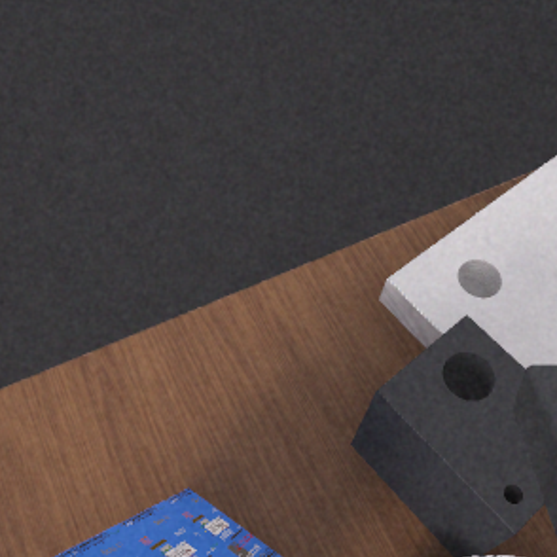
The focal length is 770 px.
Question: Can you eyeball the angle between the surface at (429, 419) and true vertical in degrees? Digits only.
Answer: 90

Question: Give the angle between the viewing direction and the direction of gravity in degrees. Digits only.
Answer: 30

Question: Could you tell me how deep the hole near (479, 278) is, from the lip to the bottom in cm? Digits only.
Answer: 2

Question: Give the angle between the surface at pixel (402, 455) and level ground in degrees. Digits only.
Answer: 90

